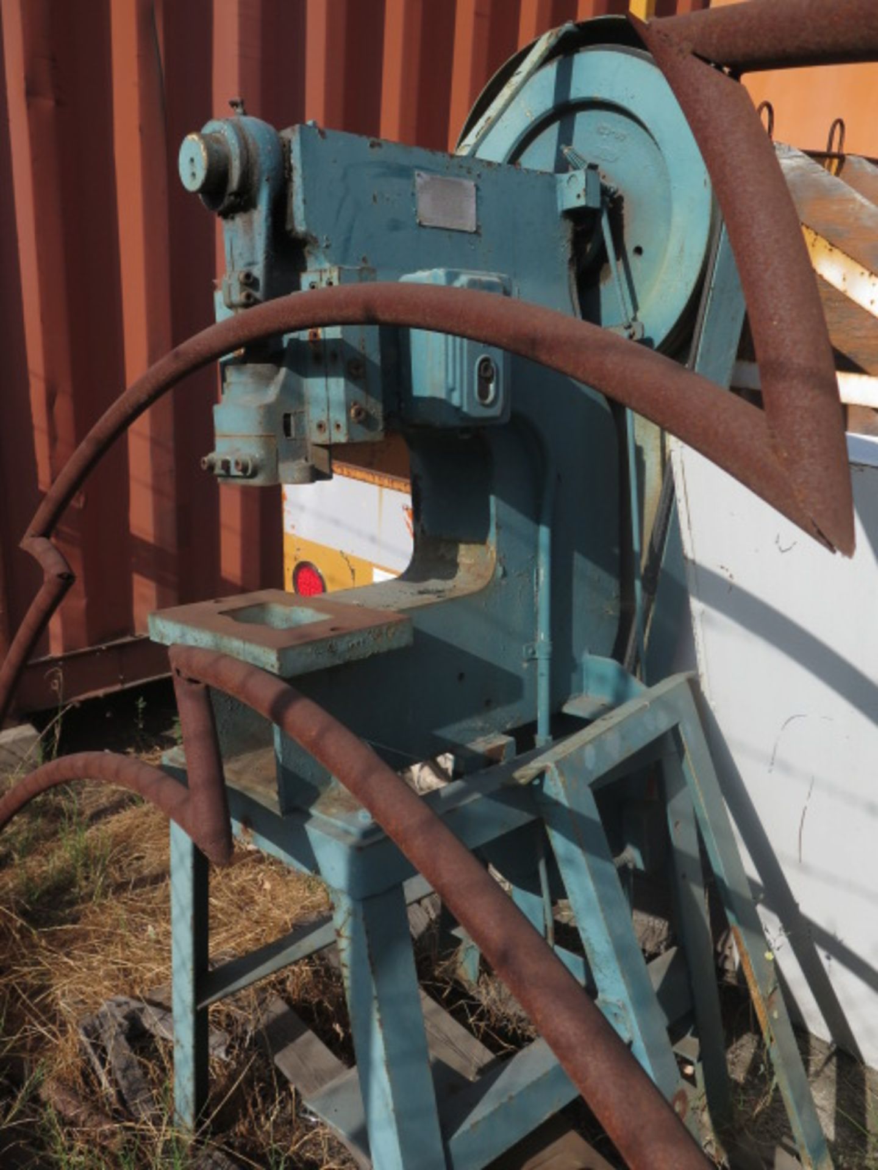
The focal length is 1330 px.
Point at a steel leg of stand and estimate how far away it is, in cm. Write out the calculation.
Position in the image: (188, 978)
Edges: (178, 826), (190, 1130)
Size in pixels = √((190 - 178)² + (1130 - 826)²) = 304 px
Physical size ≈ 55.1 cm
Depth = focal length × physical size / size in pixels = 1330 × 55.1 / 304 = 241.1 cm
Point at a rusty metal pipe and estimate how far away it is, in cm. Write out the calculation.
Position in the image: (769, 281)
Edges: (666, 24), (849, 548)
Size in pixels = √((849 - 666)² + (548 - 24)²) = 555 px
Physical size ≈ 61.0 cm
Depth = focal length × physical size / size in pixels = 1330 × 61.0 / 555 = 146.2 cm
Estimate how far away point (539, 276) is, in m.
2.475
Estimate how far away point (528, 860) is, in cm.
255.7
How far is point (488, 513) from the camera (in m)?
2.394
